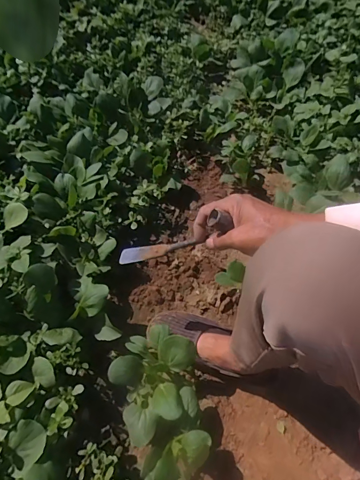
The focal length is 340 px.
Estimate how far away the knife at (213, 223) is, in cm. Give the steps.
Edges: (121, 265), (231, 216)
Physical size across the view ≈ 16.5 cm
Apparent size = √((231 - 121)² + (265 - 216)²) = 120 px
Depth = focal length · physical size / apparent size = 340 · 16.5 / 120 = 46.8 cm
